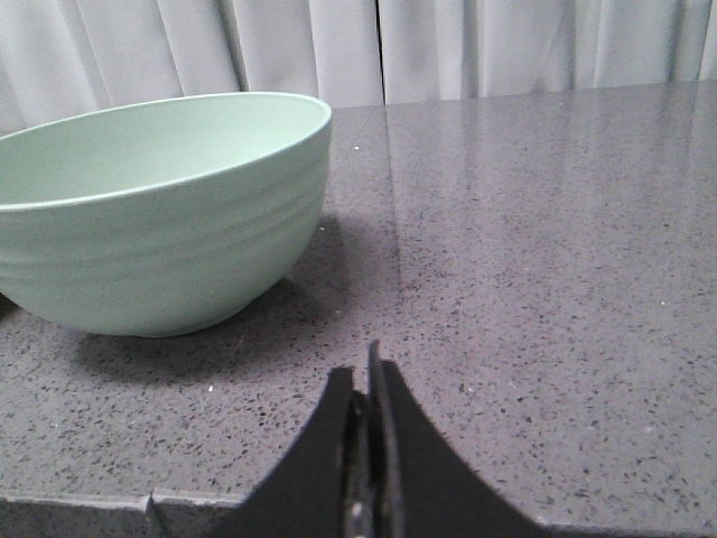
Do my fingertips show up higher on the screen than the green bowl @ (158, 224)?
no
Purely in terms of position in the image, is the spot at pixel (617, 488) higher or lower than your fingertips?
lower
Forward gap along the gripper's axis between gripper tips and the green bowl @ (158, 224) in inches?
around 4.1 in
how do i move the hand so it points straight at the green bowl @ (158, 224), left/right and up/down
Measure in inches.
left 3.1 in and up 0.3 in
